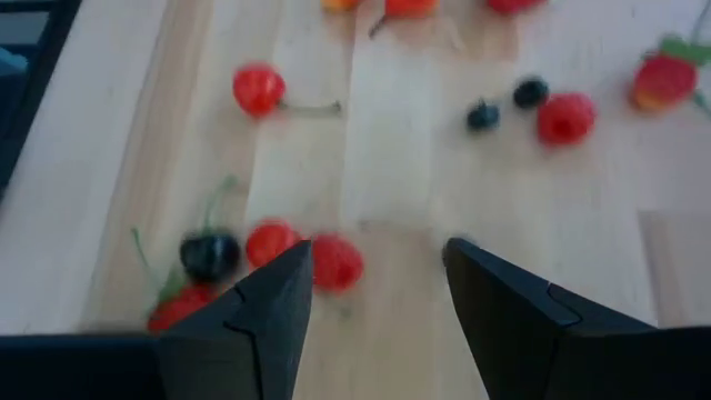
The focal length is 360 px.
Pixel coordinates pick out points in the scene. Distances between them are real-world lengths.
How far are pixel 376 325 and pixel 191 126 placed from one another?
5.57 inches

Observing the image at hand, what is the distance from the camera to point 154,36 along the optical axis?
22.2 centimetres

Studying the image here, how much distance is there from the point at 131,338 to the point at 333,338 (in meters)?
0.13

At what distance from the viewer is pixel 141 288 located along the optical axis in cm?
17.0

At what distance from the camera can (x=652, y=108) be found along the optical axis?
16.6cm

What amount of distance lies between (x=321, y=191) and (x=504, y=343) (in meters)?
0.11

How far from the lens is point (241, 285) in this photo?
7.7 centimetres

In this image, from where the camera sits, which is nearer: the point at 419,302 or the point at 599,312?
the point at 599,312

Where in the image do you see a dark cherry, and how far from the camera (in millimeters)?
(209,255), 153 millimeters

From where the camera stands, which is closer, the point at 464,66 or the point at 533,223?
the point at 533,223

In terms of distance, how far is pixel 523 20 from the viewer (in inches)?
7.60

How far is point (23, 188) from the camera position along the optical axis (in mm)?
197

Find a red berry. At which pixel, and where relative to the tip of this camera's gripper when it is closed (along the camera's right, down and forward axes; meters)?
[336,263], offset (-0.018, 0.008, 0.037)

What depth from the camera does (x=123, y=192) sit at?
18.8 cm

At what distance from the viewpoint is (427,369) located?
0.14m

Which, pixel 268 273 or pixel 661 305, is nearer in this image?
pixel 268 273

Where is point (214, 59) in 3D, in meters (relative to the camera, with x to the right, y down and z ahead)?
(-0.080, -0.081, 0.210)

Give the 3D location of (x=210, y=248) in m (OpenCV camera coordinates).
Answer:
(-0.060, 0.021, 0.153)

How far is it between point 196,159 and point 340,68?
0.09 m
